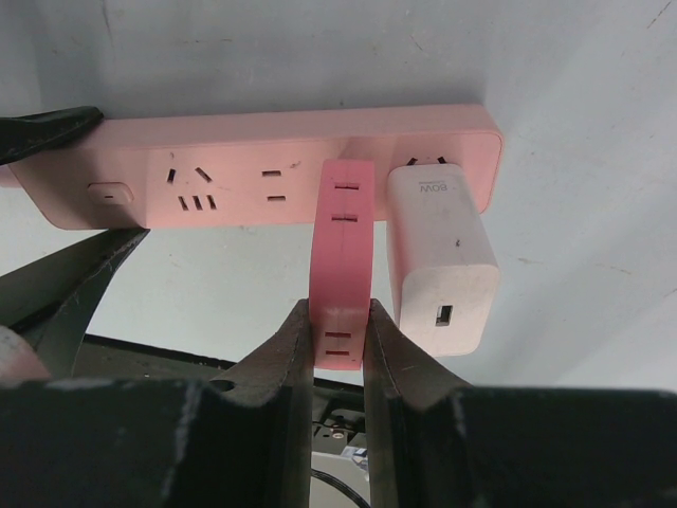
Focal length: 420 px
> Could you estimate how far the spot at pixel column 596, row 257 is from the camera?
Roughly 9.4 in
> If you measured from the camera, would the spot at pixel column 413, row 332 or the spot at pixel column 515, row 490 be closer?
The spot at pixel column 515, row 490
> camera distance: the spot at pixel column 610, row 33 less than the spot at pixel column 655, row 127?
Yes
